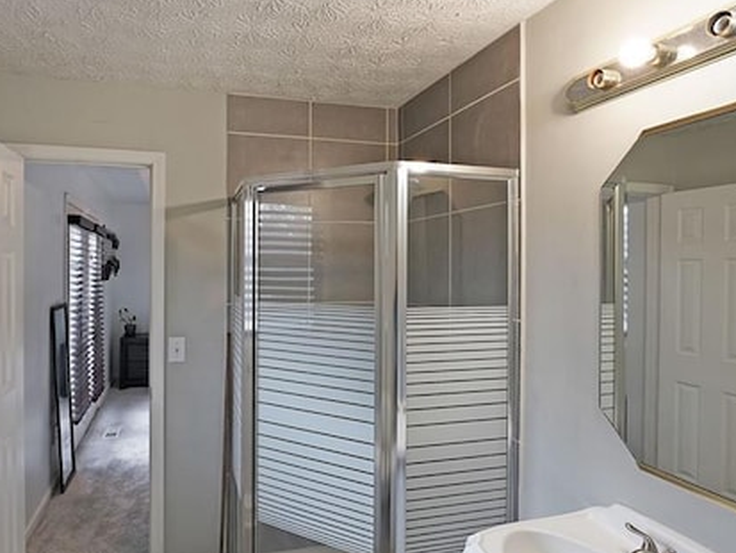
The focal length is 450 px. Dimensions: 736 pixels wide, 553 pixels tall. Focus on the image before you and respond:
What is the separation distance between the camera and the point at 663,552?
1.27 m

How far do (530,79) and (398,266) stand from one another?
2.79 feet

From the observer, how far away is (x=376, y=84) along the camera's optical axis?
7.60 ft

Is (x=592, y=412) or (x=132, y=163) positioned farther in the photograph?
(x=132, y=163)

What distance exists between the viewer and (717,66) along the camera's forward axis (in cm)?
126

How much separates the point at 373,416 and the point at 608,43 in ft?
4.58

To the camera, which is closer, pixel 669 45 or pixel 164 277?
pixel 669 45

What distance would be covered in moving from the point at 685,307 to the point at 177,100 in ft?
7.25

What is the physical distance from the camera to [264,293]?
6.02ft

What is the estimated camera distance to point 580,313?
1.61 m

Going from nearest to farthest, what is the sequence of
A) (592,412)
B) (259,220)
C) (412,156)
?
(592,412), (259,220), (412,156)

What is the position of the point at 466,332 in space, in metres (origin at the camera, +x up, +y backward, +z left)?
(-0.21, -1.78, -0.34)

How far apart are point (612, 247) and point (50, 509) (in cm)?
341

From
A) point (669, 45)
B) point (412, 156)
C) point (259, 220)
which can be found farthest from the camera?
point (412, 156)

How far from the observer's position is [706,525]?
4.17 ft

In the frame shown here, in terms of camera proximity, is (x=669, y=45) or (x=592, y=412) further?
(x=592, y=412)

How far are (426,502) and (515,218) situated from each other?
1103 millimetres

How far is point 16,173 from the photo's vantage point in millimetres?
1769

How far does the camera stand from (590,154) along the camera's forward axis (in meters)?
1.57

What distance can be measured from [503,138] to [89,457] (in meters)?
3.85

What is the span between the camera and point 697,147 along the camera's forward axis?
51.1 inches

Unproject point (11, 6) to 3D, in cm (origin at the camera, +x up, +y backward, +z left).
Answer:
(95, -139, 125)

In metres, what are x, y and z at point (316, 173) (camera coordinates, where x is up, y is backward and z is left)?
(0.39, -1.72, 0.21)
